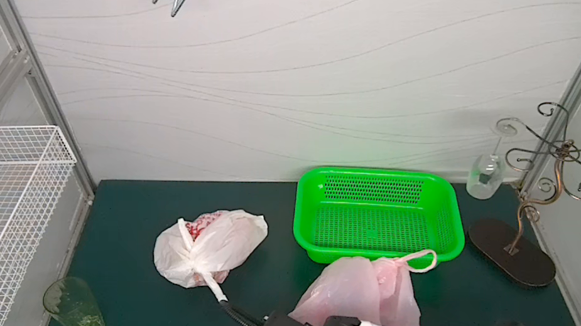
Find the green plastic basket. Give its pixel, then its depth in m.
(340, 212), 1.181 m
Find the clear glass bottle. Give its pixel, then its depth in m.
(487, 175), 0.983 m
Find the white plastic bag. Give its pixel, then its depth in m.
(199, 251), 0.951 m
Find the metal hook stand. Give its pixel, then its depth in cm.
(491, 241), 109.7 cm
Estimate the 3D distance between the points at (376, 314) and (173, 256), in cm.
43.9
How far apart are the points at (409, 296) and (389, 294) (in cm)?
4.0
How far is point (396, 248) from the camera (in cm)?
110.4
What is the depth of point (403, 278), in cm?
91.9
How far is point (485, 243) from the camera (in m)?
1.097
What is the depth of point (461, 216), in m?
1.051
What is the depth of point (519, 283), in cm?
102.8
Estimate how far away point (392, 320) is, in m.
0.871
